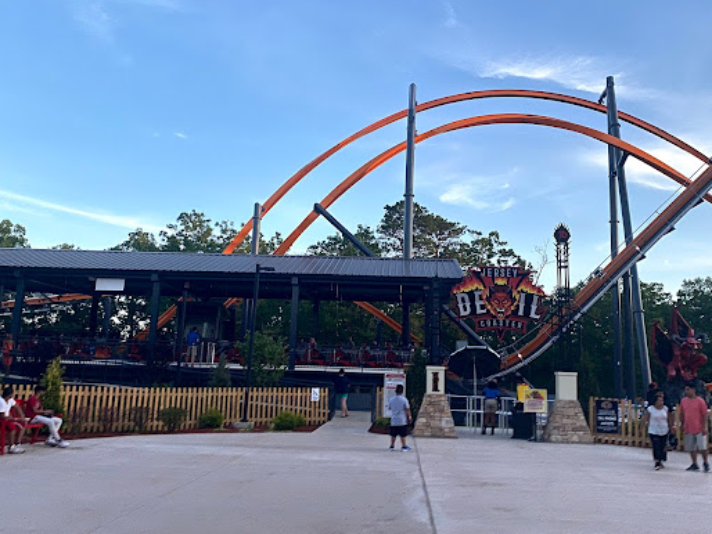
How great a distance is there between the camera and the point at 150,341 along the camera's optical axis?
25132mm

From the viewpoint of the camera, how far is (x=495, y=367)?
23938mm

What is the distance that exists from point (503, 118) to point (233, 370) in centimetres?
2340

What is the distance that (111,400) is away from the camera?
53.2 ft

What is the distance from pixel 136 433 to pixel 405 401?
694 cm

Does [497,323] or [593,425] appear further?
[497,323]

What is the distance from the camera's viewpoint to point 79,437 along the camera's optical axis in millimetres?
14427

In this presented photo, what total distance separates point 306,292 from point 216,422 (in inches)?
538

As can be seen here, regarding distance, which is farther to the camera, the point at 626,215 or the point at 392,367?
the point at 626,215

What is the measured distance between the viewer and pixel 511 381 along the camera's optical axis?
33087mm

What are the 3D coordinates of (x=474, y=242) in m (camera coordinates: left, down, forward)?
(-9.18, -1.89, 50.30)

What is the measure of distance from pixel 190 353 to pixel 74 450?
14.6 meters

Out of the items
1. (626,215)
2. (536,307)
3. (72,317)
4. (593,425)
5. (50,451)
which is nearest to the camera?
(50,451)

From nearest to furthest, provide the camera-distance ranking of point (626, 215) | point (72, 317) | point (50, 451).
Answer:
point (50, 451) → point (626, 215) → point (72, 317)

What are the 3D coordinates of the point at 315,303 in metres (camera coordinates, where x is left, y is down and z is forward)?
(2.06, 1.84, 32.67)

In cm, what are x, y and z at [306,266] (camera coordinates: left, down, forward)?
(208, -3, 2734)

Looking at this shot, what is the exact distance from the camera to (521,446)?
15487 millimetres

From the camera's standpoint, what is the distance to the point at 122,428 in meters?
16.2

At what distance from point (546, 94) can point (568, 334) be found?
20075mm

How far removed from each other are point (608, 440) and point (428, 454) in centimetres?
647

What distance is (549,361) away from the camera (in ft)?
125

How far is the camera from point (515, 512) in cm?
732

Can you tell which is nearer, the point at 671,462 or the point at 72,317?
the point at 671,462
